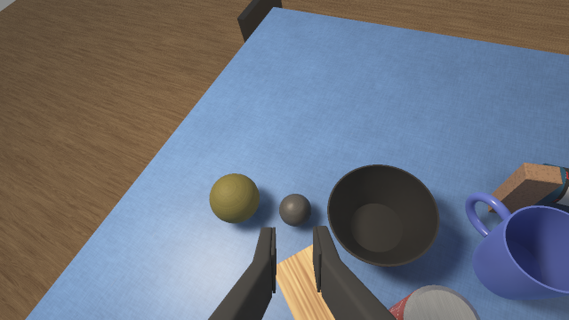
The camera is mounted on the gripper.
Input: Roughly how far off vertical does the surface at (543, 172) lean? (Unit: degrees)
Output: about 90°
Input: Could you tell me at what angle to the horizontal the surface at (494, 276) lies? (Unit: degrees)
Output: about 87°
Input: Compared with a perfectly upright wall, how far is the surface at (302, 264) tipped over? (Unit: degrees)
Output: about 90°
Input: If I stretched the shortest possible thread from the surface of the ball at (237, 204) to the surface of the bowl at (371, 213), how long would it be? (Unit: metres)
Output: about 0.096 m
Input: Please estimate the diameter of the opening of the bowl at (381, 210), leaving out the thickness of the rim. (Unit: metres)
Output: about 0.115 m
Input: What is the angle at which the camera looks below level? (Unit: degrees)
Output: about 58°
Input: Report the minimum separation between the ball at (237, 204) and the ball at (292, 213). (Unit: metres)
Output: about 0.028 m
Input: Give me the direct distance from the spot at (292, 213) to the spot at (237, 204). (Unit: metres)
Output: about 0.069 m
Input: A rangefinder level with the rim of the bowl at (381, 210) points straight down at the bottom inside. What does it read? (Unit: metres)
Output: about 0.055 m
